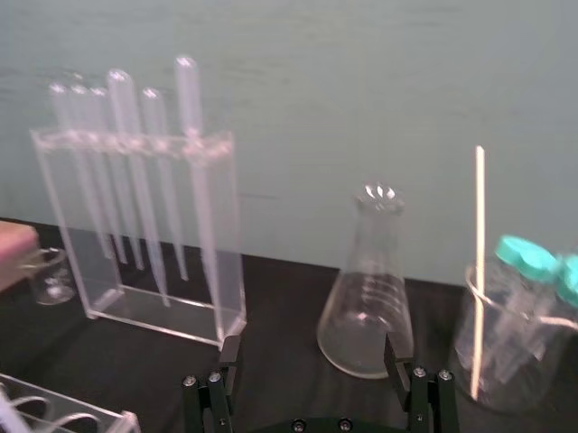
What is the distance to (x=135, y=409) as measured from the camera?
270 millimetres

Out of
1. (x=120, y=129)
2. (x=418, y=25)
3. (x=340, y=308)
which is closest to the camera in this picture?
(x=120, y=129)

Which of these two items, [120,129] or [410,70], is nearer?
[120,129]

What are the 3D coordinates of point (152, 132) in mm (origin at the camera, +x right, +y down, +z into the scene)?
(-101, -65, 256)

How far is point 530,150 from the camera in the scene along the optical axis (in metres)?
0.555

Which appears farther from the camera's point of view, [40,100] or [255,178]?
[40,100]

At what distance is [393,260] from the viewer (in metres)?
0.272

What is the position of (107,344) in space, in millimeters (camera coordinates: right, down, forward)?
(-174, 114, 331)

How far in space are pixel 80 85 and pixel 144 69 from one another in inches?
6.62

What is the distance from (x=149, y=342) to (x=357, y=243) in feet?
0.708

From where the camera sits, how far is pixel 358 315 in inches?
11.06

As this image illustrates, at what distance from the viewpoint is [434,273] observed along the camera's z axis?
693 mm

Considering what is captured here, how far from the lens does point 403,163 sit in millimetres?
622

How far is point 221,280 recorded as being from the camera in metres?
0.294

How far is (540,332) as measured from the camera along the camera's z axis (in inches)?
9.30

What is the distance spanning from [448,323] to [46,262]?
0.432 metres

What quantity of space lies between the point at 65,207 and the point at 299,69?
441 mm

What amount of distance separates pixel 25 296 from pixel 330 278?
1.127 feet

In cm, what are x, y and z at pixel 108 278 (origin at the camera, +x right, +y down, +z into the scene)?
(-19.3, 5.9, 37.2)

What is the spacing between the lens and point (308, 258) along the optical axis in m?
0.769

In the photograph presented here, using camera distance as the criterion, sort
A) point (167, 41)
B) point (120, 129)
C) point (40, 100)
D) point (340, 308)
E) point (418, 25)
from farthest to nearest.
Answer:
point (40, 100), point (167, 41), point (418, 25), point (340, 308), point (120, 129)

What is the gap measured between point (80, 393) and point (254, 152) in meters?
0.506

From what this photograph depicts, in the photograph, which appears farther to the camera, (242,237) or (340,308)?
(242,237)
